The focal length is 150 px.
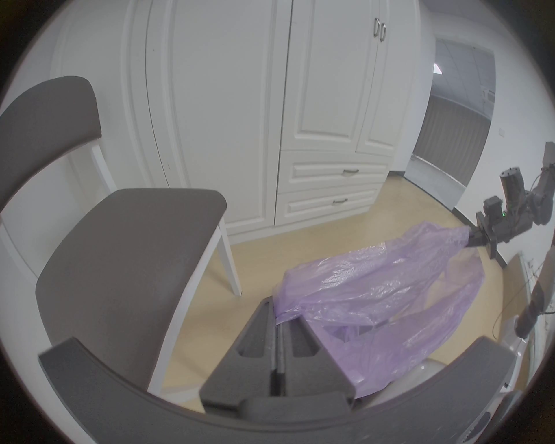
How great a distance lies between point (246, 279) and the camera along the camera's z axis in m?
0.61

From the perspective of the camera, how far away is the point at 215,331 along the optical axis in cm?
43.4

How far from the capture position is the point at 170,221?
20.4 centimetres

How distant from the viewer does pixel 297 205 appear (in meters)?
0.72

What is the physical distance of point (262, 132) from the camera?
44.3 cm

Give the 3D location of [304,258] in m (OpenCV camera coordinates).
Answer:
(0.133, 0.173, 0.717)

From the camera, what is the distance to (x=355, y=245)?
2.601ft

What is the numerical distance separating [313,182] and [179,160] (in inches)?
21.35

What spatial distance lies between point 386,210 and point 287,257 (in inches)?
39.52

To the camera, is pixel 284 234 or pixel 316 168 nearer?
pixel 316 168

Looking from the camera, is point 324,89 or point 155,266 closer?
point 155,266

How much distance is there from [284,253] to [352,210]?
0.57 metres

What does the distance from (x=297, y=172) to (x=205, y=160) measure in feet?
1.16

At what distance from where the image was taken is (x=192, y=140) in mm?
377

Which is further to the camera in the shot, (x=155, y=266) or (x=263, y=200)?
(x=263, y=200)

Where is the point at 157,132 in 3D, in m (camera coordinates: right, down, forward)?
(-0.344, -0.259, 0.315)

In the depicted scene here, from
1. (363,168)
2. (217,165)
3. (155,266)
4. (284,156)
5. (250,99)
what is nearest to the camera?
(155,266)

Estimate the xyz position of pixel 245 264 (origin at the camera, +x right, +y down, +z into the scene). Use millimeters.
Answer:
(-148, 189, 668)

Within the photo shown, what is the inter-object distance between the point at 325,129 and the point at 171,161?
55.7cm

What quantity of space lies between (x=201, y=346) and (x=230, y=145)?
2.230 ft

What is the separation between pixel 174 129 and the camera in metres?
0.33

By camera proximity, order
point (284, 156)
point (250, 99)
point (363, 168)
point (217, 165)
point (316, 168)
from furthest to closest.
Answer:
point (363, 168) > point (316, 168) > point (284, 156) > point (217, 165) > point (250, 99)

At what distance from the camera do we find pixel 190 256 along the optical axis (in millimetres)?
174
